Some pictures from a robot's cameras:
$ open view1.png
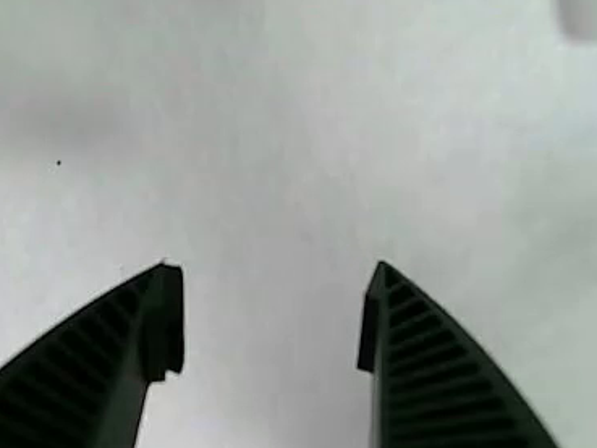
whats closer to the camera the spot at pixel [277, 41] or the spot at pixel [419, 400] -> the spot at pixel [419, 400]
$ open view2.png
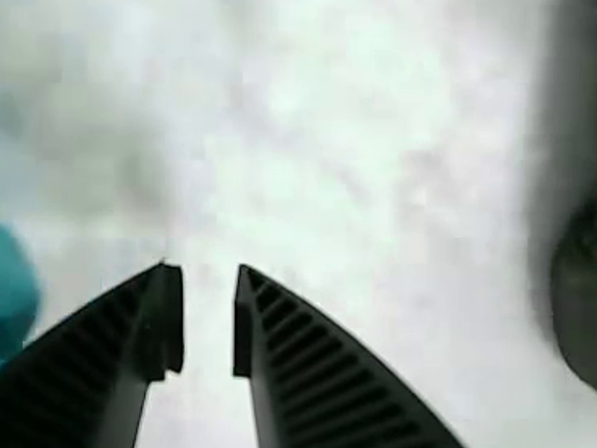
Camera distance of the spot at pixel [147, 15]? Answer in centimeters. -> 10.4 cm
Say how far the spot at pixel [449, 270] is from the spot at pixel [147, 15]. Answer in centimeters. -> 8.5 cm
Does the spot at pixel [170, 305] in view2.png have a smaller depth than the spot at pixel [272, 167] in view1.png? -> yes
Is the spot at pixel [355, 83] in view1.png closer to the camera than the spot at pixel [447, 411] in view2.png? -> yes
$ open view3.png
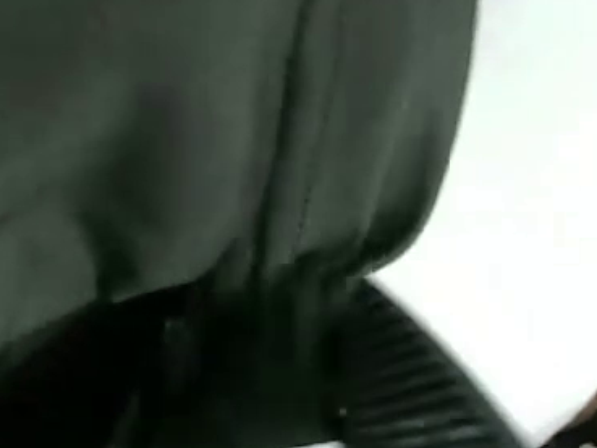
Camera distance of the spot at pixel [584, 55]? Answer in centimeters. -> 11.7 cm
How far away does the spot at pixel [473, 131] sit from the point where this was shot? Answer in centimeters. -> 11.9 cm
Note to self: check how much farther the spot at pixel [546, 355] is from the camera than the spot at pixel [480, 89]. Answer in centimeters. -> 5.6 cm
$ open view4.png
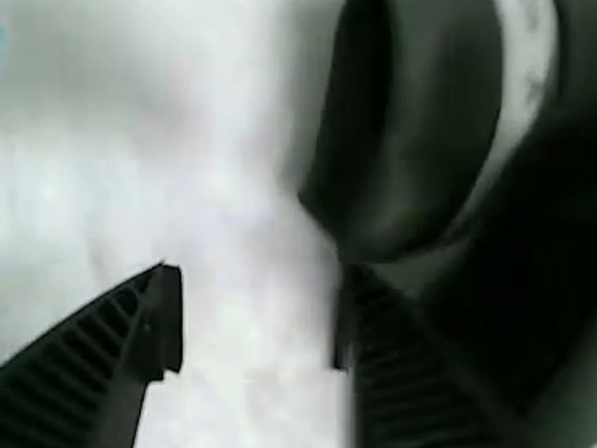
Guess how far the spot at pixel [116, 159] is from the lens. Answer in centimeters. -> 15.5 cm
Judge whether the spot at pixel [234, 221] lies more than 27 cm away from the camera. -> no
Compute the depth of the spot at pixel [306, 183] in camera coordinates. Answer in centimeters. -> 16.0 cm
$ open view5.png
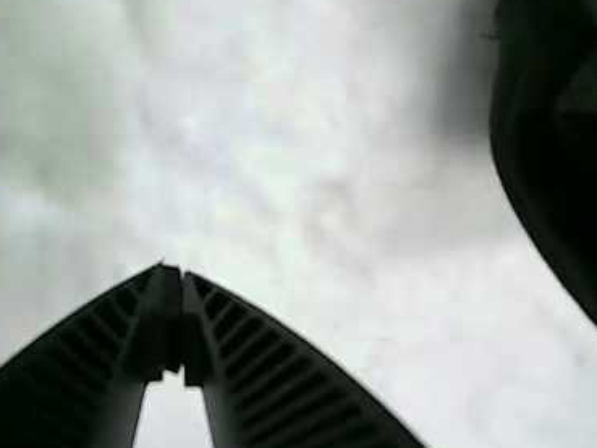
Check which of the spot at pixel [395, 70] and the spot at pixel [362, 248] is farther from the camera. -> the spot at pixel [362, 248]
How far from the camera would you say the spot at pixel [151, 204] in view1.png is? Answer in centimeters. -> 17.0 cm
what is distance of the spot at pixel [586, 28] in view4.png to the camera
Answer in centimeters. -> 12.6 cm
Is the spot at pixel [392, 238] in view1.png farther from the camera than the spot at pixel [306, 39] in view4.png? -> yes
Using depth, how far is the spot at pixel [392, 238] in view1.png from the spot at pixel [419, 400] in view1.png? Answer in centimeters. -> 8.6 cm
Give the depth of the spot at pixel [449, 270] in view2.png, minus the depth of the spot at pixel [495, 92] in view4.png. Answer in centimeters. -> 2.9 cm
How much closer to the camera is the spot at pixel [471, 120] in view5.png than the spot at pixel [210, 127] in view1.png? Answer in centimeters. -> 3.0 cm
